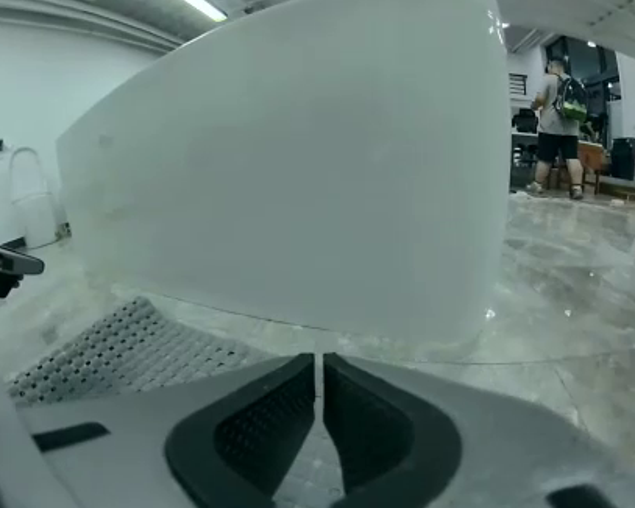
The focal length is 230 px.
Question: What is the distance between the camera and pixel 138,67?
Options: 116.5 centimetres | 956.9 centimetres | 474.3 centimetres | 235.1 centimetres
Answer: 235.1 centimetres

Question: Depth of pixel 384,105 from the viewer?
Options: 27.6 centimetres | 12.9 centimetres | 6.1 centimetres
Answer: 27.6 centimetres

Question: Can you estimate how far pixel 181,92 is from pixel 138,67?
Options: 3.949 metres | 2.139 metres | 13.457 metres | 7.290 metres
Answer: 3.949 metres

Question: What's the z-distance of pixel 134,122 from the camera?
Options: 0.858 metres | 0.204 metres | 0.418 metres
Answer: 0.418 metres

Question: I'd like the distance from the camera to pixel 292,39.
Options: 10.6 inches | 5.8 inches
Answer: 10.6 inches

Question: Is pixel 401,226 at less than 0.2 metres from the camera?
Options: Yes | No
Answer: No

